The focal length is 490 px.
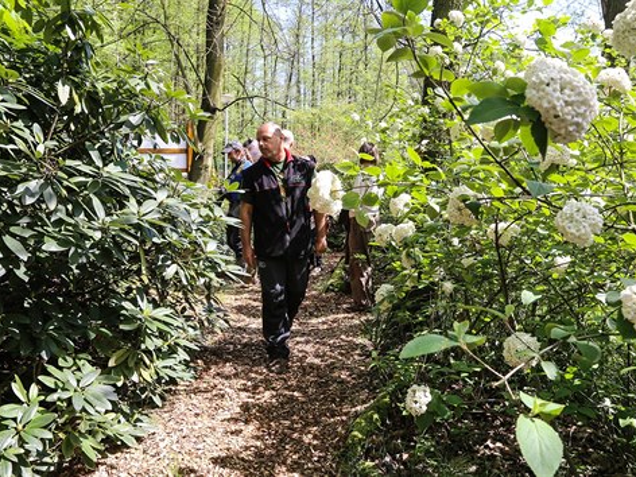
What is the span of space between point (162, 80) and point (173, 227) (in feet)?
2.86

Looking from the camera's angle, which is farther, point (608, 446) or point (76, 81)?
point (76, 81)

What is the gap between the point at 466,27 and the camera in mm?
3718

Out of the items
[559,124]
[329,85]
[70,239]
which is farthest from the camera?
[329,85]

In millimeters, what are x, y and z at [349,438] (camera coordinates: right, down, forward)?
(187, 1166, 2855)

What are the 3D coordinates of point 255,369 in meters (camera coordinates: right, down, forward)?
(-0.51, 1.09, 4.11)

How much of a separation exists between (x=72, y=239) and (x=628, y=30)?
2.29 m

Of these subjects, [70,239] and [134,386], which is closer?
[70,239]

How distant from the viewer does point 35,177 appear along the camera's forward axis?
227 centimetres

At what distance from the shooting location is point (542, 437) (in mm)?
868

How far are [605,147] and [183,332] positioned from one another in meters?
2.77

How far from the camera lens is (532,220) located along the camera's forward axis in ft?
6.90

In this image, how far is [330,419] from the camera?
3.30 metres

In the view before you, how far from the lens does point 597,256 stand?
2.08 m

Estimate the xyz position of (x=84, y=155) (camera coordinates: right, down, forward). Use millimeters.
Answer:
(-1270, -452, 2761)

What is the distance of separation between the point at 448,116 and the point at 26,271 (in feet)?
9.29

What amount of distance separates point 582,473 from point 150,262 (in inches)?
101

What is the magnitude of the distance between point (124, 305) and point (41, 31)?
140 centimetres

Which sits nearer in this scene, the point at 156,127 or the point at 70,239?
the point at 70,239

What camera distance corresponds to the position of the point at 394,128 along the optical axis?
205 inches

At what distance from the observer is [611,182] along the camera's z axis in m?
1.81

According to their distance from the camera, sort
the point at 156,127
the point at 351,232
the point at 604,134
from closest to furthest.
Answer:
1. the point at 604,134
2. the point at 156,127
3. the point at 351,232

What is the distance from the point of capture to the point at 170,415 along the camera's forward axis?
3330 millimetres
